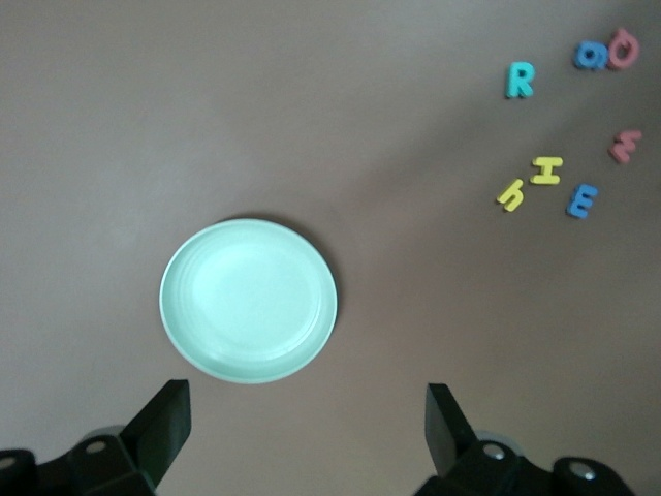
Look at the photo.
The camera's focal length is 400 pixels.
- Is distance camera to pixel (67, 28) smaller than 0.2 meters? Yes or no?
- No.
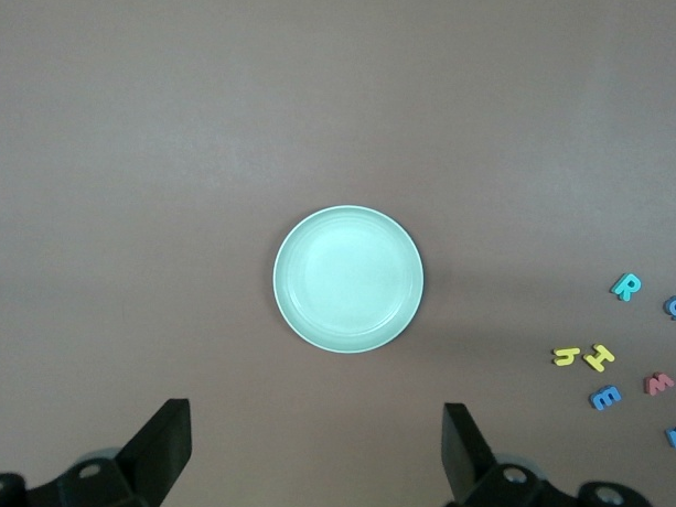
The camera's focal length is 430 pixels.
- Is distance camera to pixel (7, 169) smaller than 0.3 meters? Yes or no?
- No.
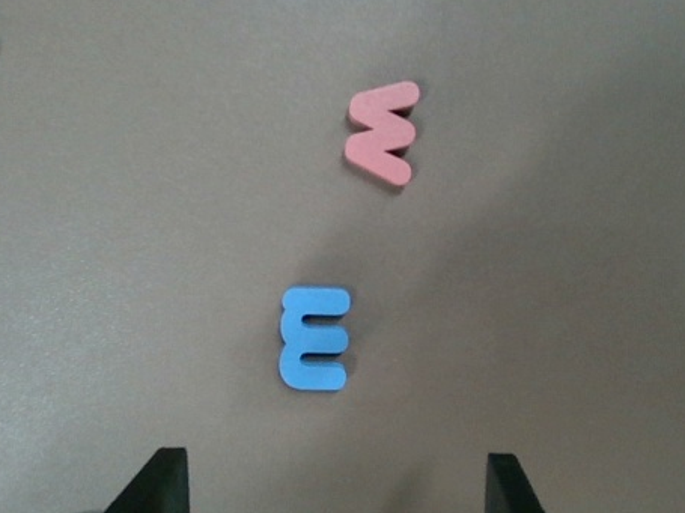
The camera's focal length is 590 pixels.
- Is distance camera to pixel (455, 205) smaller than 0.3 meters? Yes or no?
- Yes.
